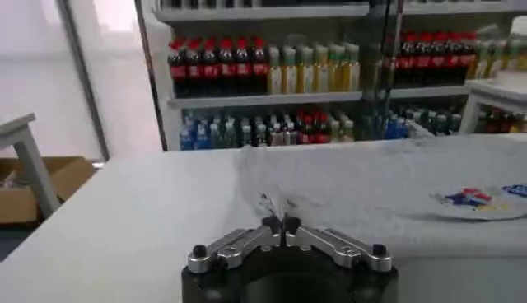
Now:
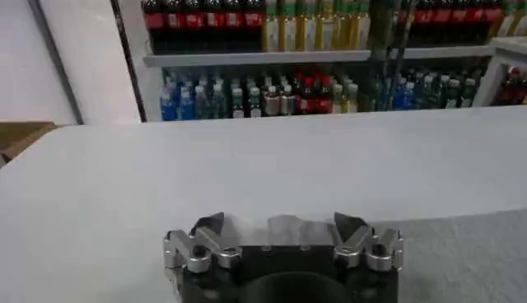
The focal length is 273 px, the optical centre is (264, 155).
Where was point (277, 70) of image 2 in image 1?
[281, 109]
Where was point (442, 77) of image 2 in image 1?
[430, 113]
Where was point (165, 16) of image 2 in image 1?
[187, 68]
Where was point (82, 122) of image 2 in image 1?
[109, 157]
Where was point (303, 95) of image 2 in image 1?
[304, 130]
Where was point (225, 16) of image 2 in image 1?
[236, 67]
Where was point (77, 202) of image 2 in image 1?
[139, 198]
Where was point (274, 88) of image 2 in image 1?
[279, 125]
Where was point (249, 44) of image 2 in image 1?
[257, 88]
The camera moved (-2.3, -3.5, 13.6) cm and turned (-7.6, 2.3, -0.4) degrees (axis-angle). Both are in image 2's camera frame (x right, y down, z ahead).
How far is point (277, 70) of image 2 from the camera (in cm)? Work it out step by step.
Match in image 1: (281, 109)
Lens distortion: small
Without the rotation = (281, 109) rotated by (7.6, -2.3, 0.4) degrees = (271, 71)
Shift in x = 271 - 277 = -6 px, too small to triangulate
Depth ≈ 130.1 cm
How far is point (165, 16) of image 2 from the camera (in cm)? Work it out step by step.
Match in image 1: (187, 68)
Lens distortion: small
Without the rotation = (187, 68) rotated by (7.6, -2.3, 0.4) degrees = (171, 24)
Shift in y = 24 - 16 = 8 px, too small to triangulate
Depth ≈ 96.6 cm
